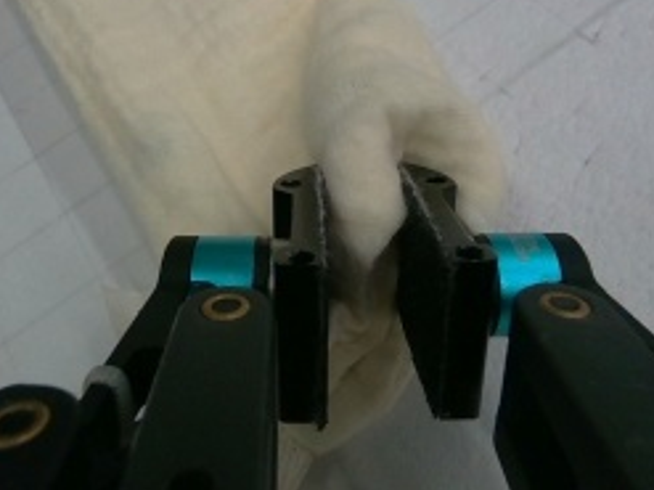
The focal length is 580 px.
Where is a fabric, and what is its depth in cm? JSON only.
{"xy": [231, 38], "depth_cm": 14.3}
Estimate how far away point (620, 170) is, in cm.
11.3
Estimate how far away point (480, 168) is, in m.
0.107
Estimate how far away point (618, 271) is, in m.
0.104
